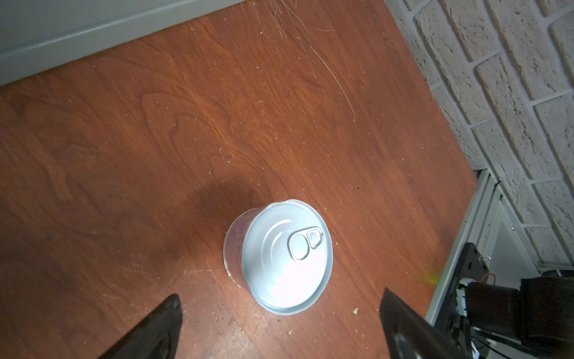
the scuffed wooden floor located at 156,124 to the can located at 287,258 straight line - 16 cm
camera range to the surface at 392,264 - 28 cm
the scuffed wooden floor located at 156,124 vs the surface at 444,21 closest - the scuffed wooden floor located at 156,124
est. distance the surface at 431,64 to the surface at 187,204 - 56 cm
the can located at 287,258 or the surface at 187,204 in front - the can located at 287,258
